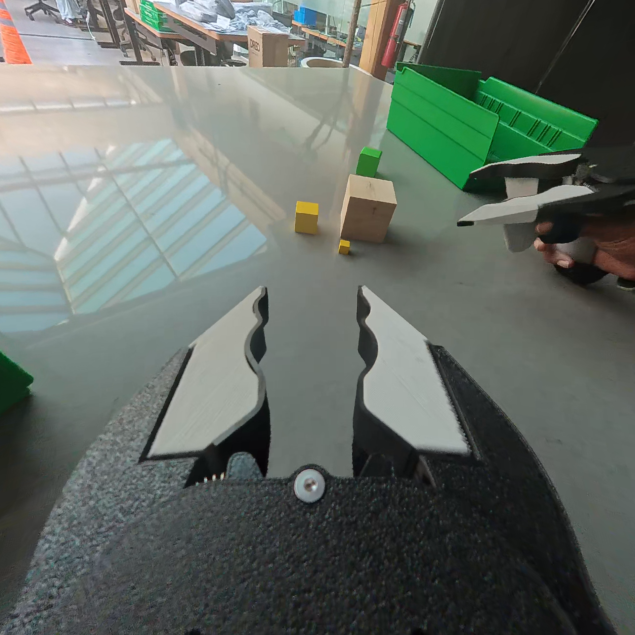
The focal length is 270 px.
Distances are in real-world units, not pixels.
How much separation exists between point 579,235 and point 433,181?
241 millimetres

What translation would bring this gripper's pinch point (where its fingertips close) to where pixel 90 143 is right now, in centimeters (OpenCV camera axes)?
(-31.1, -22.4, 21.3)

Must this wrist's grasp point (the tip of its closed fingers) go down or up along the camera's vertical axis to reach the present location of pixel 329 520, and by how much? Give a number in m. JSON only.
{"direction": "down", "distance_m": 0.051}

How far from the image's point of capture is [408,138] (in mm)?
513

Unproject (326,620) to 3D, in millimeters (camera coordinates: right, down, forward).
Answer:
(1, 43, 38)

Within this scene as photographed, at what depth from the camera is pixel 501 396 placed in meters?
0.211

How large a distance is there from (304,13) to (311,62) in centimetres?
328.3

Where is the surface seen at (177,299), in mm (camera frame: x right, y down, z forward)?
(-119, -16, 227)

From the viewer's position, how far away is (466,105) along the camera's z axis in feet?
1.255

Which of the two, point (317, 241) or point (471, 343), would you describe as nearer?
point (471, 343)

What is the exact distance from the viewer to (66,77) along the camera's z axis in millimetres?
502

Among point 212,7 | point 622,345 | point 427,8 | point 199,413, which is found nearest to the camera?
point 199,413

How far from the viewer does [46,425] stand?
158 millimetres

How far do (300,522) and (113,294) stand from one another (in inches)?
9.70

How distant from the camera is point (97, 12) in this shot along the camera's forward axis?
403.8cm

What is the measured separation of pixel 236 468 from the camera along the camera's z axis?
0.190 feet

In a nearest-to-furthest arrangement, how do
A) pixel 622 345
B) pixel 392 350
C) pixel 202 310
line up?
pixel 392 350 → pixel 202 310 → pixel 622 345

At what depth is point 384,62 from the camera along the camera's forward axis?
81.75 inches

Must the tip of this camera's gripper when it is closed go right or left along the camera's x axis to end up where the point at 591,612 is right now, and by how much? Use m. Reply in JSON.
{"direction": "right", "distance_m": 0.042}

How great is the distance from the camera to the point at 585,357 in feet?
0.816

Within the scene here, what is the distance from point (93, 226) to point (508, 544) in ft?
1.192

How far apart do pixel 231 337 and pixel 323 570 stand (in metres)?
0.072

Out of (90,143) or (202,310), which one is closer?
(202,310)

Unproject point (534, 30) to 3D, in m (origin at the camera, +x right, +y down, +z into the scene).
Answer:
(1.078, -1.420, 1.320)

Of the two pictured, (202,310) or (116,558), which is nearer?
(116,558)

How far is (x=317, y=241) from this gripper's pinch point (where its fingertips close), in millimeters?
164

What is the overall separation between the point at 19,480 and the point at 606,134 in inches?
156.14
